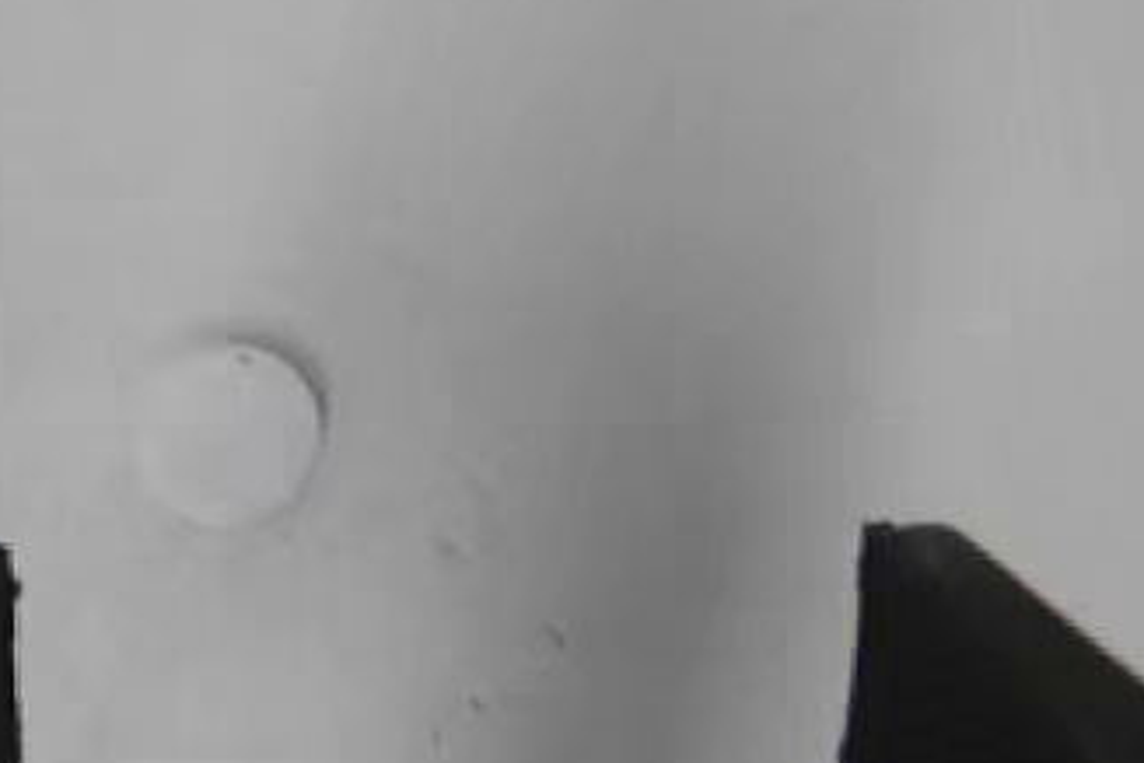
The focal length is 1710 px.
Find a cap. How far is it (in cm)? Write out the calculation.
Pixel: (232, 432)
Endpoints: (229, 334), (229, 530)
Apparent span = 530 - 334 = 196 px
Physical span: about 4.1 cm
Distance from the camera = focal length * physical span / apparent span = 1710 * 4.1 / 196 = 35.8 cm
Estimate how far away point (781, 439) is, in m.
0.368
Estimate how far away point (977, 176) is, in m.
0.382
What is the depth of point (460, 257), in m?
0.372
